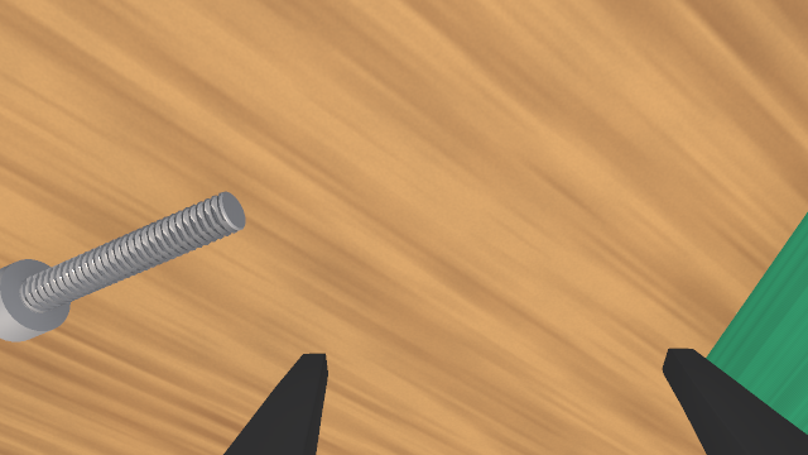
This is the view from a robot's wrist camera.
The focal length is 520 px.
In its own frame, the gripper should go toward the bolt by 4 inches left and 1 inch up.
In the comparison of the spot at (121, 376) and the spot at (748, 297), the gripper's nearest is the spot at (748, 297).
Projected onto the approach axis, the distance from the fingertips to the spot at (610, 120) comes to 1 inch.
Laterally, the spot at (610, 120) lies away from the gripper tips by 1 inch right.
Measured in the wrist cam image, the spot at (610, 120)'s vertical distance from the end effector's aim line is 2 inches up.
